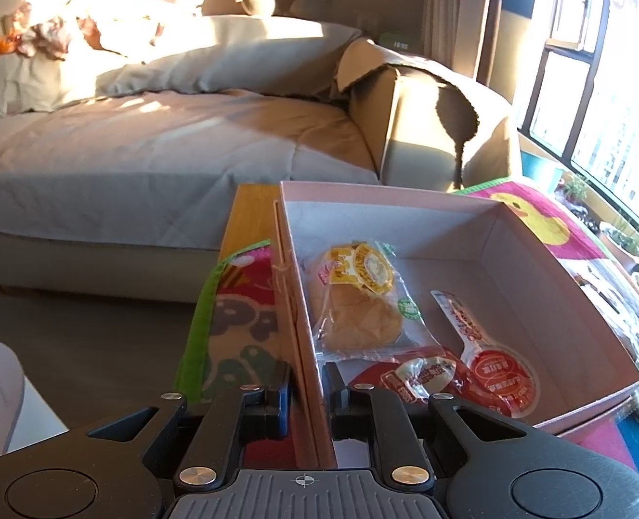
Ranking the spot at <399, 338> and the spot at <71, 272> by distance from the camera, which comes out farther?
The spot at <71, 272>
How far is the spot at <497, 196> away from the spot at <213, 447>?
50.7 cm
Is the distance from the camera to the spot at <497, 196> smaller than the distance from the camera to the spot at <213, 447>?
No
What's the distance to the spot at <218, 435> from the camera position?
6.8 cm
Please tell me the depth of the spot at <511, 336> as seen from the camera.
23.2 cm
